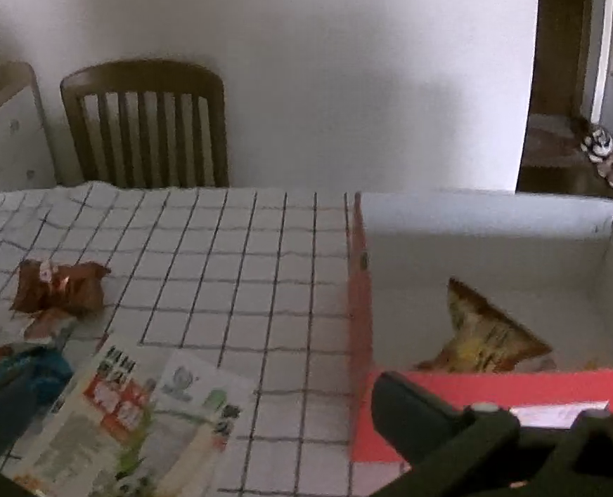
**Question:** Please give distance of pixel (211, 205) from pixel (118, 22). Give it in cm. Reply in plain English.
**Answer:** They're about 73.6 centimeters apart.

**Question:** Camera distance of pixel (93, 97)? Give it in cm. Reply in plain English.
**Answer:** It's about 120.0 centimeters away.

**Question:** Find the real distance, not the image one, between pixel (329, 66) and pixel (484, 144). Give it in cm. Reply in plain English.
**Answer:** Close to 45.8 centimeters.

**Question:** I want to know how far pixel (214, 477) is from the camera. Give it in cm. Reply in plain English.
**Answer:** Its depth is about 34.6 centimeters.

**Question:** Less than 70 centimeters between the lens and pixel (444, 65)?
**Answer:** no

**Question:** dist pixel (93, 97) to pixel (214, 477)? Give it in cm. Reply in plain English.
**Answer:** About 111.5 centimeters apart.

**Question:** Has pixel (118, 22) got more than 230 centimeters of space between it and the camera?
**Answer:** no

